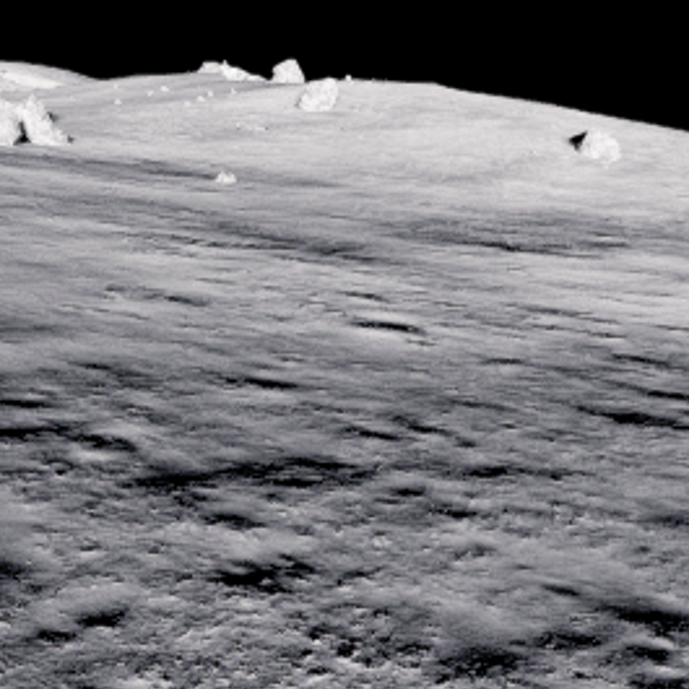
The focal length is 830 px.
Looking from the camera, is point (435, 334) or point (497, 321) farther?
point (497, 321)

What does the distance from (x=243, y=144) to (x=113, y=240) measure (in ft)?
124

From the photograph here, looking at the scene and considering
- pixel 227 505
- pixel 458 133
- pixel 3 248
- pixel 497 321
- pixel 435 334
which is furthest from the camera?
pixel 458 133

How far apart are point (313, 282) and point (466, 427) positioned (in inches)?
415

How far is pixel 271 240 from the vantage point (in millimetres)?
28105

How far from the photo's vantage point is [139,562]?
756cm

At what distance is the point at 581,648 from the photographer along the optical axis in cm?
708

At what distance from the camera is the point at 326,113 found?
70.9 meters

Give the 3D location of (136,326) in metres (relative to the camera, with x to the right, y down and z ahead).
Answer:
(-3.93, -0.39, 15.76)

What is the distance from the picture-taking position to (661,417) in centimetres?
1396

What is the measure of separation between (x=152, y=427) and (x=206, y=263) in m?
12.6

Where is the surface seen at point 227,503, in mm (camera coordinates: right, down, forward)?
(-1235, 1647, 8927)

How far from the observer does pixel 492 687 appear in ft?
21.1

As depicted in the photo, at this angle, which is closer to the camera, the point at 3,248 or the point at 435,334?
the point at 435,334

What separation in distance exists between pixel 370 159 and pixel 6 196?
32.2m

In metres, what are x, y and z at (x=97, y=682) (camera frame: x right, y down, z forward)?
(-1.72, 2.34, 5.96)

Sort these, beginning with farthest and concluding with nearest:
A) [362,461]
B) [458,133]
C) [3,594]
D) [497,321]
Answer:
[458,133] → [497,321] → [362,461] → [3,594]

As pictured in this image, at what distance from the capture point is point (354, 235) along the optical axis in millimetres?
31589

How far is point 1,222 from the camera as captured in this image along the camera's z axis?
25.5m

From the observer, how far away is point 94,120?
67856 millimetres

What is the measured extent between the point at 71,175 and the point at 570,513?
36.8 meters

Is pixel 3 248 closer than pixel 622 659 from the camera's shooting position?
No

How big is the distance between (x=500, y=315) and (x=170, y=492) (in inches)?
523
